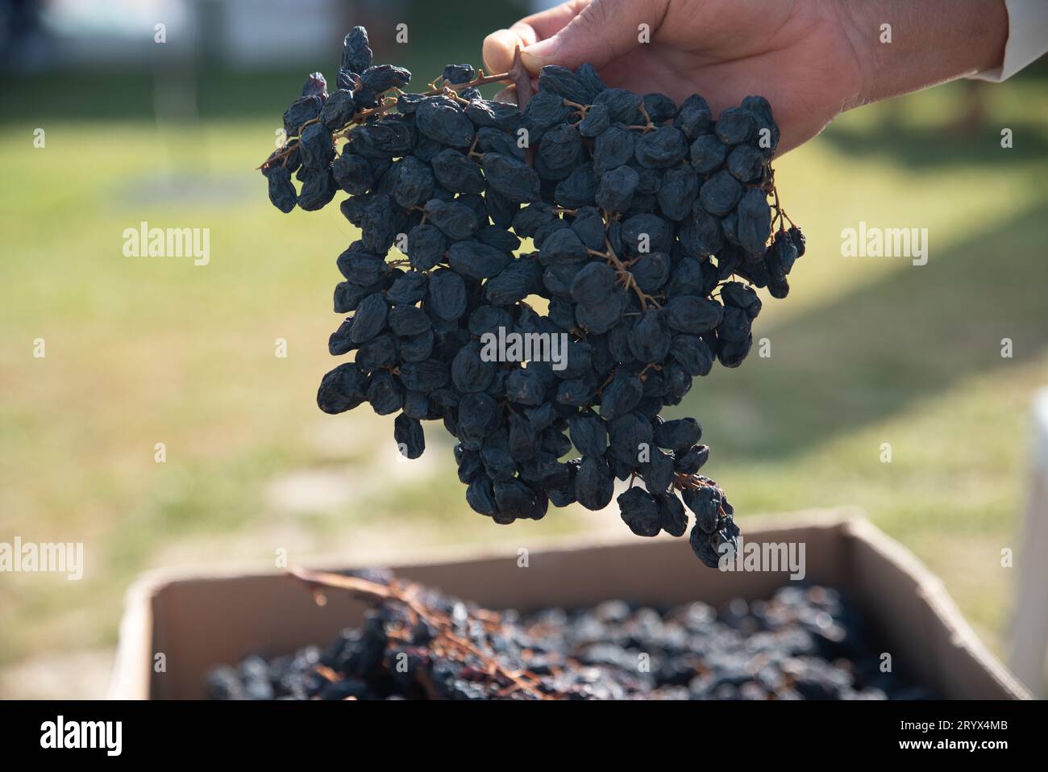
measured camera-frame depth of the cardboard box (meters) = 0.774
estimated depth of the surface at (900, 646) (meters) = 0.734
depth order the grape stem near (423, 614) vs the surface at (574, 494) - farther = grape stem near (423, 614)
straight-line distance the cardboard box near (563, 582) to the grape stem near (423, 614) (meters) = 0.154
